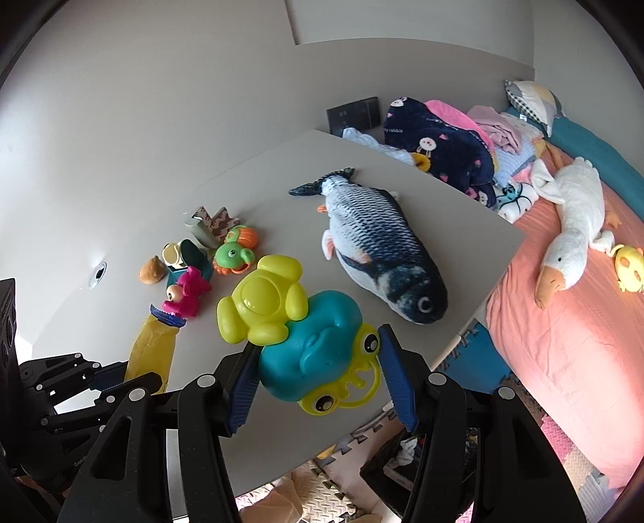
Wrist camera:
<question>Could you work out the distance between the spot at pixel 492,335 and the glossy plastic frog toy at 317,354?</question>
<answer>about 883 mm</answer>
<question>What's the depth to the glossy plastic frog toy at 317,354?</question>
<answer>about 89 mm</answer>
<question>What's the depth to the spot at pixel 483,300?</question>
<answer>about 209 mm</answer>
<question>Range to the spot at pixel 433,206?</question>
<answer>about 294 mm</answer>
